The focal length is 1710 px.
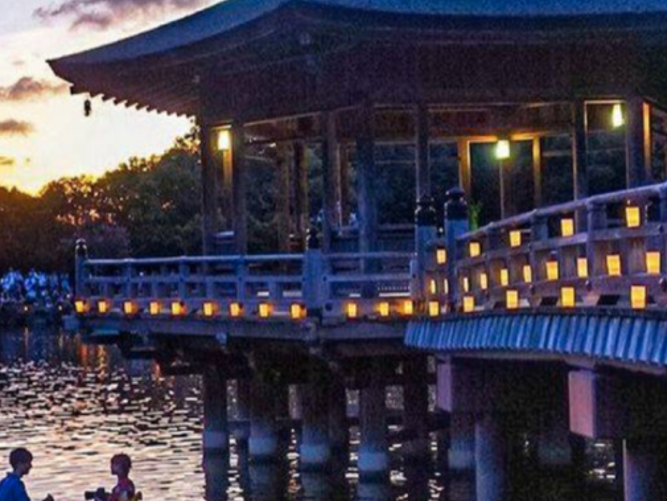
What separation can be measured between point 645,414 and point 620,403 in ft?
1.00

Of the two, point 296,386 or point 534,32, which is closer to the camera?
point 534,32

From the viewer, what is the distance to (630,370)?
1925cm

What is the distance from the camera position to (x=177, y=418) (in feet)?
154

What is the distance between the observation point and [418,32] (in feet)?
100

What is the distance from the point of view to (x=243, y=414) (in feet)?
121

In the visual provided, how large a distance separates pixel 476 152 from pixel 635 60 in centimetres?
3115

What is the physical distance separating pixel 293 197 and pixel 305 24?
30.1 feet

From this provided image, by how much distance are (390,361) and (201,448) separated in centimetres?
901

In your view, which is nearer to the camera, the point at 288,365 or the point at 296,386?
the point at 288,365

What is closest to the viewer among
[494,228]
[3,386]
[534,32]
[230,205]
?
[494,228]

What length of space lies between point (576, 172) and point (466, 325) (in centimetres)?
792

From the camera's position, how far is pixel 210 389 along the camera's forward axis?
35.9 metres

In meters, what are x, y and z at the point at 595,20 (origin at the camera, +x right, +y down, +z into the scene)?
(4.67, -4.11, 30.83)

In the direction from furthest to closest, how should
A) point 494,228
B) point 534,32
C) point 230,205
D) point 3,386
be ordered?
point 3,386 > point 230,205 > point 534,32 > point 494,228

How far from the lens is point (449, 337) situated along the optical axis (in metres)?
26.0

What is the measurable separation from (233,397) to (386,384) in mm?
23965

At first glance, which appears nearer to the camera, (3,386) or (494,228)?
(494,228)

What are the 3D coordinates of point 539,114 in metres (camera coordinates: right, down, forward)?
(4.10, -2.72, 34.42)

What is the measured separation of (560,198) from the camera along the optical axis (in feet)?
146

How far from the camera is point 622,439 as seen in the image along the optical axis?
65.5 feet

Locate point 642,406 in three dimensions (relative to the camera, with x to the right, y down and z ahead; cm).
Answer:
(346, 174, 1961)

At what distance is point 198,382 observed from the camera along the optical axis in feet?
192
